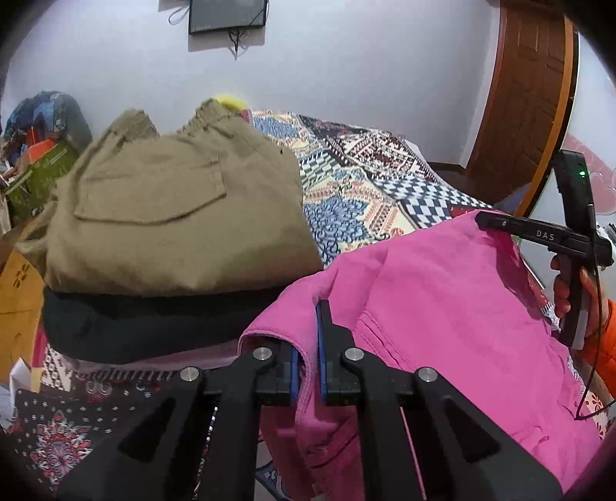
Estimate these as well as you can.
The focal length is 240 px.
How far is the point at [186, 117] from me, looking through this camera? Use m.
1.082 m.
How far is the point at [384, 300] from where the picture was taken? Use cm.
14.1 cm.
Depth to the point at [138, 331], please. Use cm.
12.1 cm.
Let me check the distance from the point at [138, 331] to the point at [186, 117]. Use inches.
54.8 in.
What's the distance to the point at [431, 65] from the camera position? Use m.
1.174 m.
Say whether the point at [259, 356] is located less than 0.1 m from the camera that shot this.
Yes.
